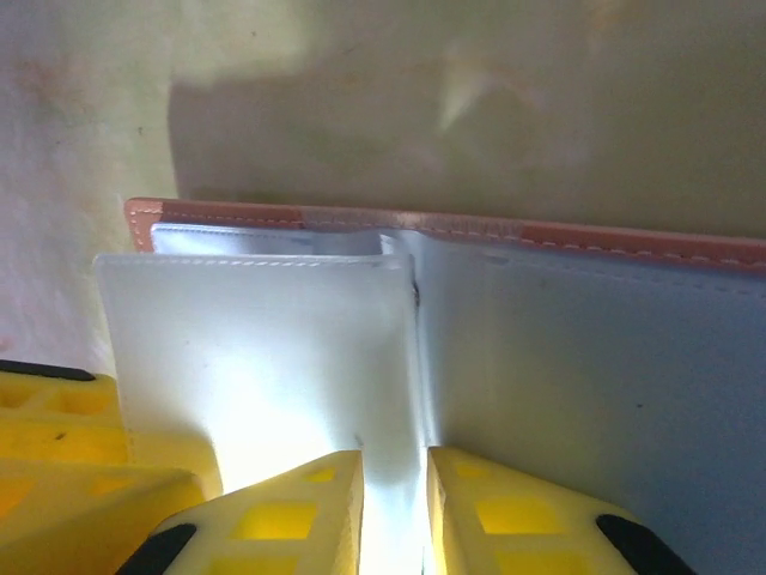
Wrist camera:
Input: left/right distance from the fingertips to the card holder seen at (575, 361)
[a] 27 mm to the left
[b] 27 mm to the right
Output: [b]
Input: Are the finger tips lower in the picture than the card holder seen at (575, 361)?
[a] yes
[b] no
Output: [a]
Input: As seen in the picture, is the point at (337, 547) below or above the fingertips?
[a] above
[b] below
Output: [b]
